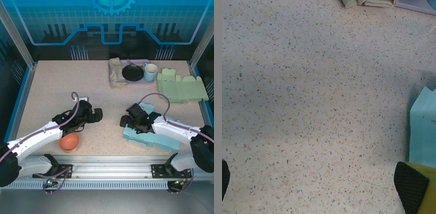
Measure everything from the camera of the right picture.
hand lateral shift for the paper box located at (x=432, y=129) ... 20.9 centimetres to the right
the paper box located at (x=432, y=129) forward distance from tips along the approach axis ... 18.5 centimetres
